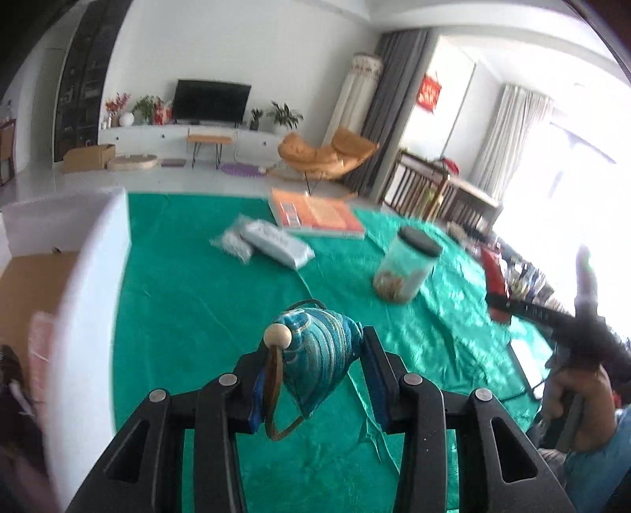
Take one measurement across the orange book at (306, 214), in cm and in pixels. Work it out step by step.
Physical size: about 22.0 cm
Edges: (270, 209), (361, 223)
Size in the image = sqrt((361 - 270)^2 + (223 - 209)^2) = 92 px
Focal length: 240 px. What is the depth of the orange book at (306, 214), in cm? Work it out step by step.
Depth = focal length * physical size / size in the image = 240 * 22.0 / 92 = 57.4 cm
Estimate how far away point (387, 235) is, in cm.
64.4
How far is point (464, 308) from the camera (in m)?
0.468
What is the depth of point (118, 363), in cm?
17.8
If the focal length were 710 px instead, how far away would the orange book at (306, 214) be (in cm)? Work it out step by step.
Depth = focal length * physical size / size in the image = 710 * 22.0 / 92 = 169.8 cm
